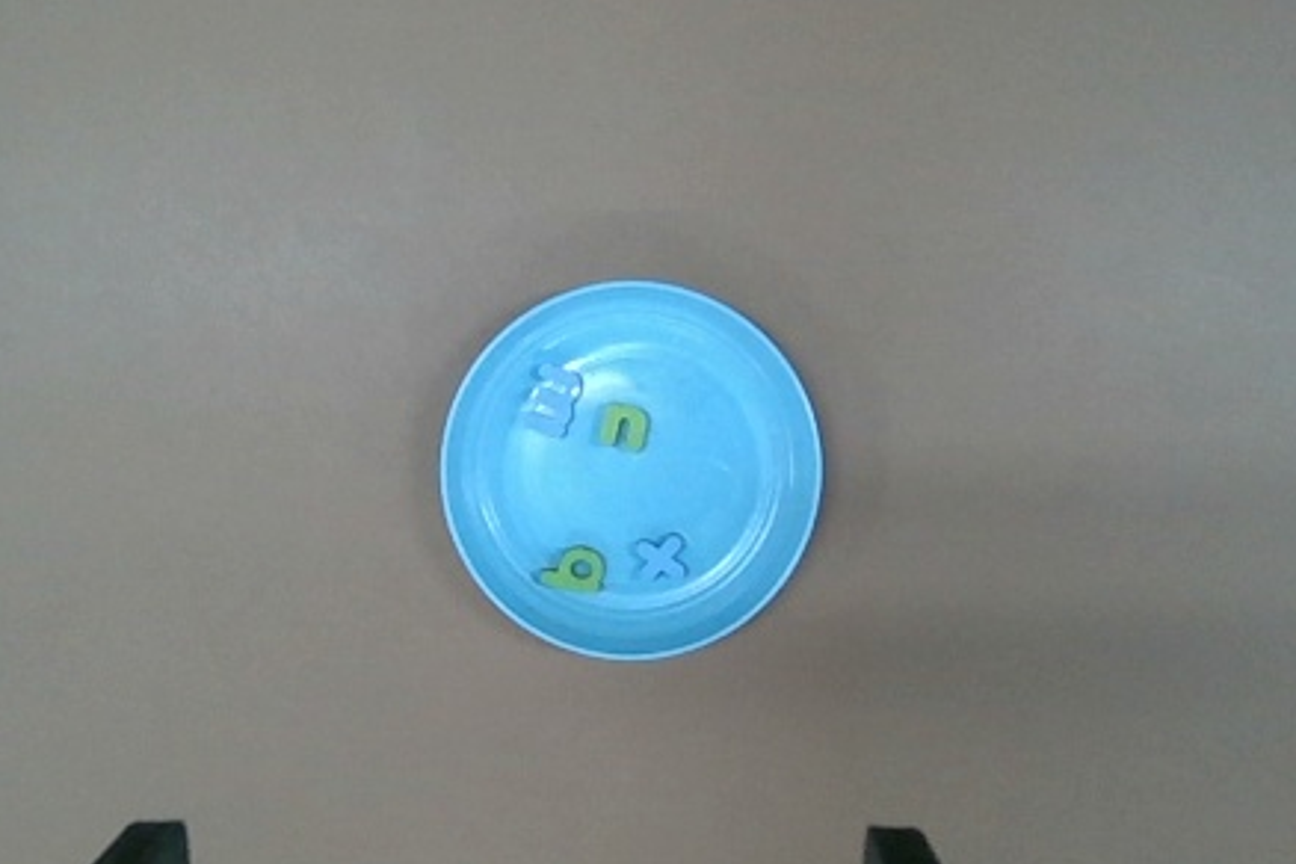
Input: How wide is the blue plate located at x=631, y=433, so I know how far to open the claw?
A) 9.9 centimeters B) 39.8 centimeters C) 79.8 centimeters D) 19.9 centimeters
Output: D) 19.9 centimeters
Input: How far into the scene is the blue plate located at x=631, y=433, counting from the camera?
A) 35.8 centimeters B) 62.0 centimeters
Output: B) 62.0 centimeters
